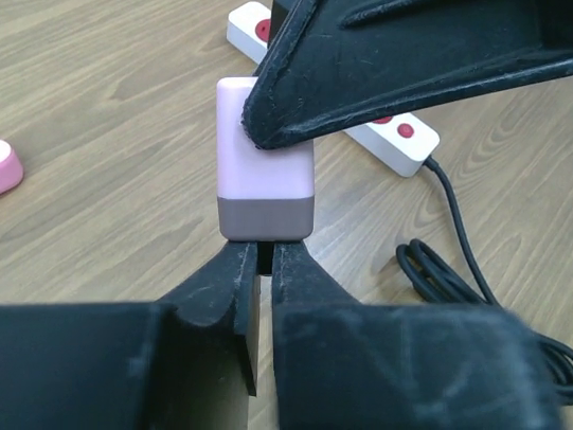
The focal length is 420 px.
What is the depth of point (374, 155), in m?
0.405
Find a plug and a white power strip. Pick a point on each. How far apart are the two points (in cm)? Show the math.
Plug: at (266, 186), depth ≈ 12.0 cm
White power strip: at (400, 141), depth ≈ 38.2 cm
Difference across the image ≈ 11.7 cm
Depth difference = 38.2 - 12.0 = 26.2 cm
Total distance = √(difference across the image² + depth difference²) = √(11.7² + 26.2²) = 28.7 cm
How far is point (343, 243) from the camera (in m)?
0.354
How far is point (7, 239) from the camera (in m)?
0.310
